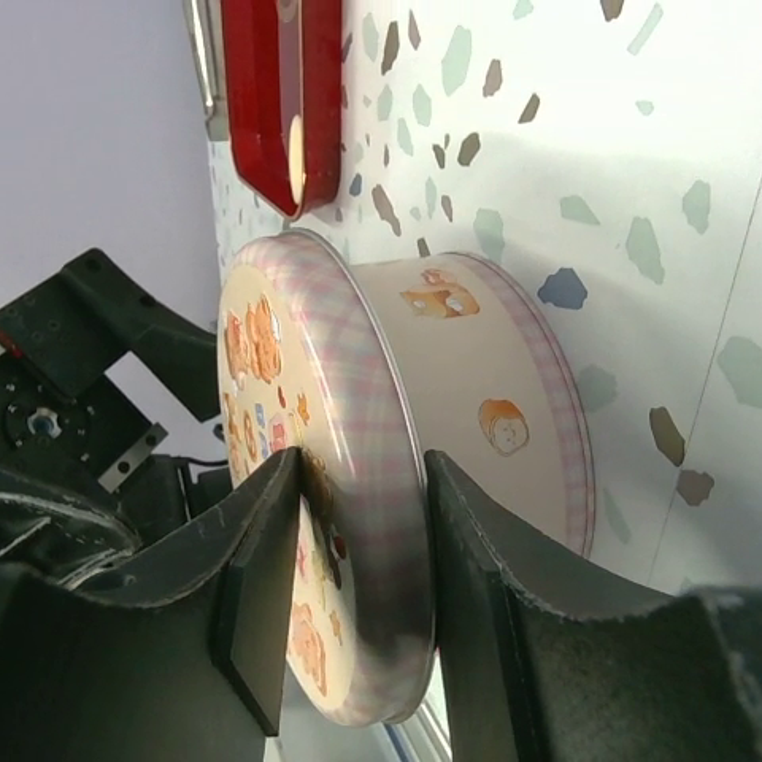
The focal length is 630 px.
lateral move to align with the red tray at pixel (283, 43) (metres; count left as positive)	0.049
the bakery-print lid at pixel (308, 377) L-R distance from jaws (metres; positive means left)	0.011
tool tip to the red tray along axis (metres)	0.305
